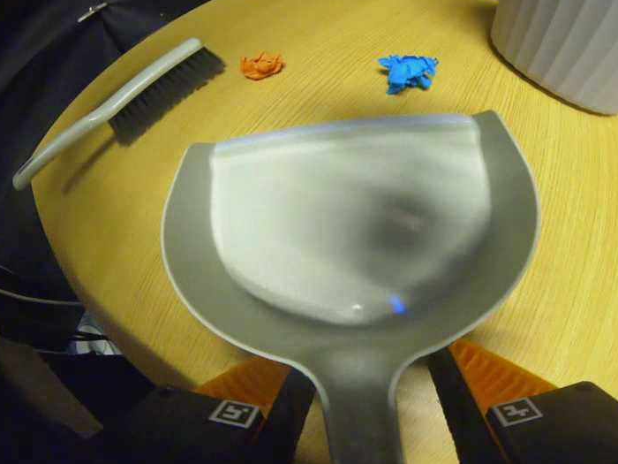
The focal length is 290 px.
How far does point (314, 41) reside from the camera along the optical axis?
24.3cm

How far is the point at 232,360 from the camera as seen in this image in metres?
0.16

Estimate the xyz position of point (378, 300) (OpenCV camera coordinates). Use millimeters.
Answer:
(36, 43, 146)

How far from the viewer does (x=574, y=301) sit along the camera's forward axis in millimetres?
113

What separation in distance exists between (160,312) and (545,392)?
0.22 m

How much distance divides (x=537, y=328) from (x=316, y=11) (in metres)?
0.47

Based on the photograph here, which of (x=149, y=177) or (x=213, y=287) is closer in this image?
(x=213, y=287)

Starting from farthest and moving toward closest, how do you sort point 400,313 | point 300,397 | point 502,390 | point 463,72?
point 463,72 → point 400,313 → point 300,397 → point 502,390

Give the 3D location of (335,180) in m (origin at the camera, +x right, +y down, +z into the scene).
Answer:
(0.015, -0.035, 0.170)

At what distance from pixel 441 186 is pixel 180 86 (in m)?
0.27

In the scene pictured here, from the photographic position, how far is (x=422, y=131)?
158mm

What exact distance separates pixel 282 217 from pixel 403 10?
350 mm

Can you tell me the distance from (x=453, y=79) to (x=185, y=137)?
0.24m

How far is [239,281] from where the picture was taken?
16.9 centimetres

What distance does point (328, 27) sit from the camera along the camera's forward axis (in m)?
0.25

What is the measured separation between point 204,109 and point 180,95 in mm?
47

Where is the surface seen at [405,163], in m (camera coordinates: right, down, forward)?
(0.058, -0.048, 0.160)

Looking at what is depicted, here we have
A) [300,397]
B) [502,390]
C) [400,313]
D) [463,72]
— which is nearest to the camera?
[502,390]

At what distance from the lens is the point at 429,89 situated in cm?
18.8

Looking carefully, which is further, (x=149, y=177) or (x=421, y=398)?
(x=149, y=177)

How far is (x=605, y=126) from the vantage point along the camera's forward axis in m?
0.13

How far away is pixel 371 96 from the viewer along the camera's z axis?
0.20 m

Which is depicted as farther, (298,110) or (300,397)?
(298,110)
